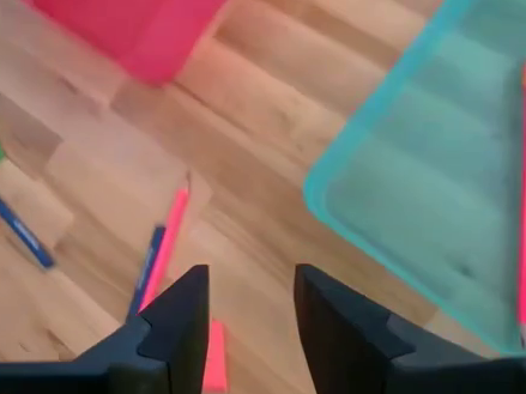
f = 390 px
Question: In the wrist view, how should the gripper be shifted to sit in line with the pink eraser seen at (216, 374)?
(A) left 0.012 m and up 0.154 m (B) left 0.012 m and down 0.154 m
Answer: B

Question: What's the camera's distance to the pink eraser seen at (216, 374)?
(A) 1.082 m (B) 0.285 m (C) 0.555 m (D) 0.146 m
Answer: B

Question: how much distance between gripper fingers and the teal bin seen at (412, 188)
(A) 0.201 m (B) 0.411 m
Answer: A

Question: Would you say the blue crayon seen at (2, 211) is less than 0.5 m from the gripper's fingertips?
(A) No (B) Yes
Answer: B

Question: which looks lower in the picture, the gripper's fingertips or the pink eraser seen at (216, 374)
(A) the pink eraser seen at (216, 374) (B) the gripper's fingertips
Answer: A

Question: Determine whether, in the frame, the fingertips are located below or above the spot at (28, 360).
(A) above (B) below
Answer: A

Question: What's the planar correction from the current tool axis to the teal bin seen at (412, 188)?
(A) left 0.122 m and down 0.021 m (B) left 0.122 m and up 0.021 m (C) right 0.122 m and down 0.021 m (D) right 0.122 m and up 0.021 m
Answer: C

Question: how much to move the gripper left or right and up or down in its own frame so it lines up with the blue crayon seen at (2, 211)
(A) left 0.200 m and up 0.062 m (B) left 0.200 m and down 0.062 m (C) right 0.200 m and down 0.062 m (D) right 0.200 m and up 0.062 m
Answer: B

